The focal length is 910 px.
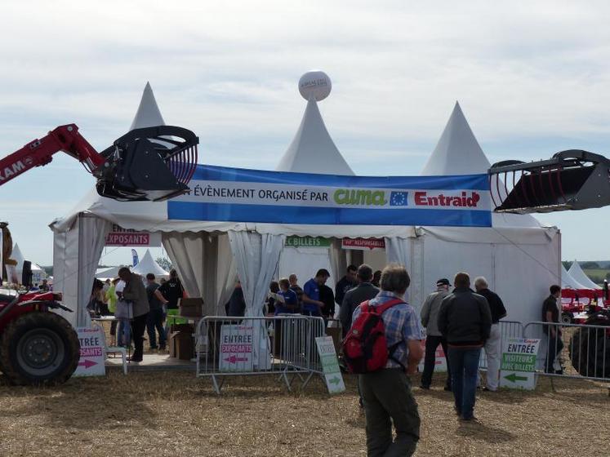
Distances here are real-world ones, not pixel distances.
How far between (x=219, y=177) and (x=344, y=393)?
4.35m

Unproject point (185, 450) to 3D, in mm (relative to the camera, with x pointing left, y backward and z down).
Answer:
(1044, -7941, 1941)

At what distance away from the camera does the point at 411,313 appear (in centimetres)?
617

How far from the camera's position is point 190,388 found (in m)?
12.1

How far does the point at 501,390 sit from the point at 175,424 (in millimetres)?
5549

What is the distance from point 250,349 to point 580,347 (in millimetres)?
5049

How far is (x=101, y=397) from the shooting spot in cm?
1118

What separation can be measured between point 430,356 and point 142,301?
5265 millimetres

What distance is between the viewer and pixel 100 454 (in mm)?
7605

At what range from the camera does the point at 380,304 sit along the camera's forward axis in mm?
6207

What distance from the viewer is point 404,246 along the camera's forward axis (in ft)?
52.1

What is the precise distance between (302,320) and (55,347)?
3318mm

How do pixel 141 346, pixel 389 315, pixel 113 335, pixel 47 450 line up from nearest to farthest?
pixel 389 315, pixel 47 450, pixel 141 346, pixel 113 335

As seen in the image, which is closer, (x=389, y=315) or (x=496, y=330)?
(x=389, y=315)

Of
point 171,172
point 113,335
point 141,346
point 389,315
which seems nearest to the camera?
point 389,315

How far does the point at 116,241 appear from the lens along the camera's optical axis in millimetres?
15406

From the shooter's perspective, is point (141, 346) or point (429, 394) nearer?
point (429, 394)

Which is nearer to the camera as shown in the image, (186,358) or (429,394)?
(429,394)

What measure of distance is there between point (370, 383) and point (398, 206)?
9.59 metres

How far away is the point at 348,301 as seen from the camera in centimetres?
1077

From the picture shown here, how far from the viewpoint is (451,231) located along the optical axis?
16062 mm

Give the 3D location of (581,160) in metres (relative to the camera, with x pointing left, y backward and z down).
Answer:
(-3.84, -12.61, -0.95)

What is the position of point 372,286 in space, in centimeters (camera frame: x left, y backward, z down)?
(-80, -1072, 69)
